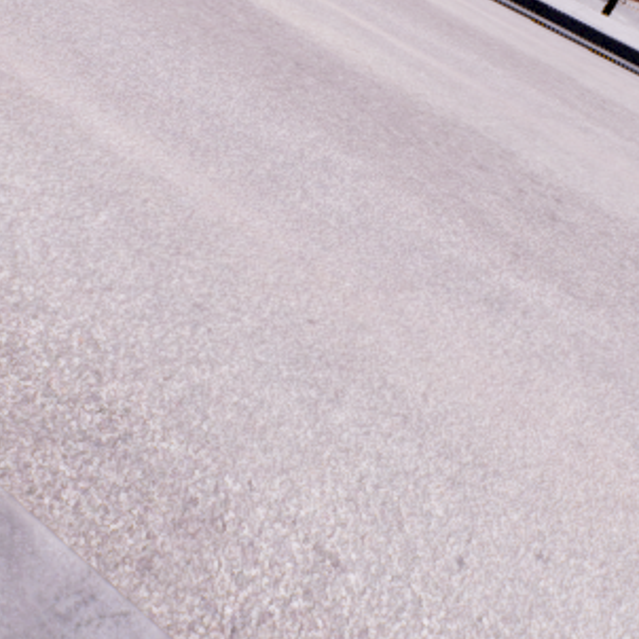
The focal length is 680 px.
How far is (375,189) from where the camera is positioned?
135 inches

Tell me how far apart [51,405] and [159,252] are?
0.76 m

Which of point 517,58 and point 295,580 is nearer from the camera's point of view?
point 295,580

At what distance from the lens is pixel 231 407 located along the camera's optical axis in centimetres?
203

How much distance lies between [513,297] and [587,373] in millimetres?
460

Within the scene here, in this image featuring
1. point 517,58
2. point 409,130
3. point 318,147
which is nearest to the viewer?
point 318,147

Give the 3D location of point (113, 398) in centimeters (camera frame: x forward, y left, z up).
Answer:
(189, 56, -20)

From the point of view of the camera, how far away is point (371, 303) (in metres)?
2.68

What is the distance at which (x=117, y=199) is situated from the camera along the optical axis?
2.52 metres

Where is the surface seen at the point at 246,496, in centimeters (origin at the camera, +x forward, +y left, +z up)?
(185, 19, -43)

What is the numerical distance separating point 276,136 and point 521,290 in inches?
57.2

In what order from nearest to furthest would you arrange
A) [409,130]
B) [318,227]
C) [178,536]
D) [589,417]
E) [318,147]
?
[178,536]
[589,417]
[318,227]
[318,147]
[409,130]

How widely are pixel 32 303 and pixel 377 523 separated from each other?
1.16 meters

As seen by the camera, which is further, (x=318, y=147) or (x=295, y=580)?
(x=318, y=147)

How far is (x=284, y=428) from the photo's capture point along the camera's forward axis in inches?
81.0

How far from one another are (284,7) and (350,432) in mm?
4334

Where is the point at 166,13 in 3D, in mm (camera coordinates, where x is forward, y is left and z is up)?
(4150, 1008, 2009)

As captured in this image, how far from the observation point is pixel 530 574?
2.04 m

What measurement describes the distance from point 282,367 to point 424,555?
2.23 feet

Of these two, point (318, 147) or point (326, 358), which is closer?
point (326, 358)

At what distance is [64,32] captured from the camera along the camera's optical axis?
3.38 meters

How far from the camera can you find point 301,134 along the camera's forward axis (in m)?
3.58

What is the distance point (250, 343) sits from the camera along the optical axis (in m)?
2.25
